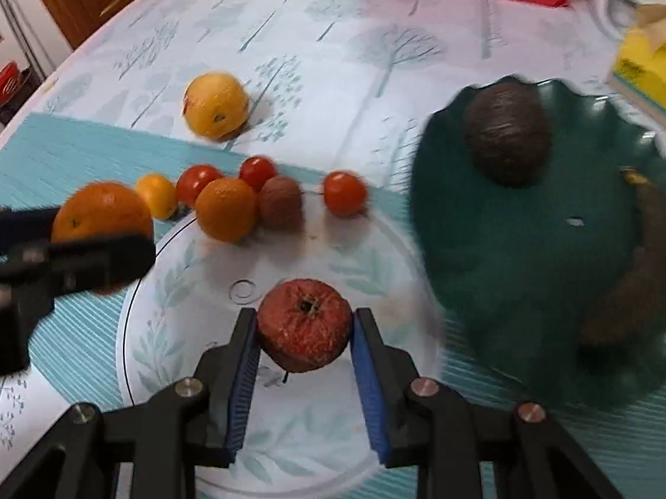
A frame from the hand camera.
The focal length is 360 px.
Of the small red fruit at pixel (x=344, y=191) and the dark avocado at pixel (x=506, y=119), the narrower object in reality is the small red fruit.
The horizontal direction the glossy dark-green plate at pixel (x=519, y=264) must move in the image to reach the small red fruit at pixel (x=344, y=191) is left.
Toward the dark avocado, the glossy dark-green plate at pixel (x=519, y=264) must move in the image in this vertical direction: up.
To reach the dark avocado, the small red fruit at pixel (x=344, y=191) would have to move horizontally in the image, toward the right.
